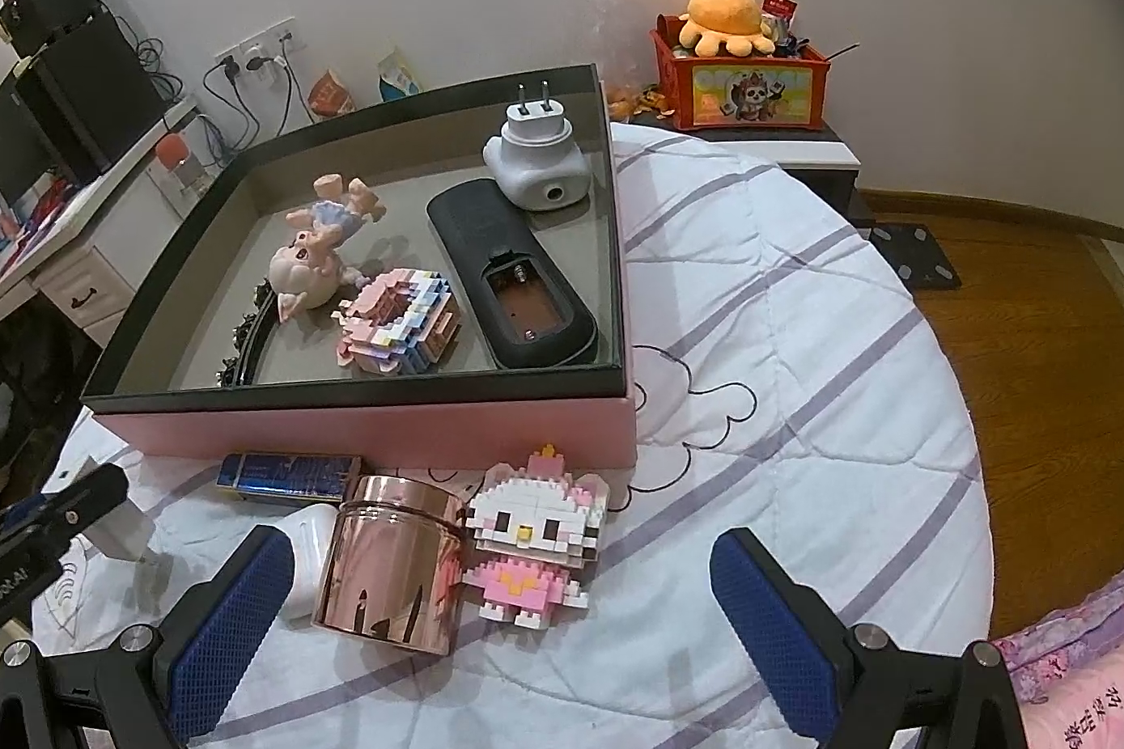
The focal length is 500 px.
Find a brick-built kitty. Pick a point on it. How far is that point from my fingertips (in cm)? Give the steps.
Where the fingertips would meet: at (503, 529), depth ≈ 12.9 cm
Brick-built kitty: at (532, 517), depth ≈ 15.1 cm
Ahead = object depth - fingertip depth = 15.1 - 12.9 = 2.2 cm
Right of the fingertips ≈ 0.9 cm
Down from the fingertips ≈ 0.3 cm
Distance = sqrt(ahead^2 + right^2 + down^2) = sqrt(2.2^2 + 0.9^2 + 0.3^2) = 2.4 cm
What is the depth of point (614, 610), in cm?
15.0
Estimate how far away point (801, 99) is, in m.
0.718
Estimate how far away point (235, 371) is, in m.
0.243
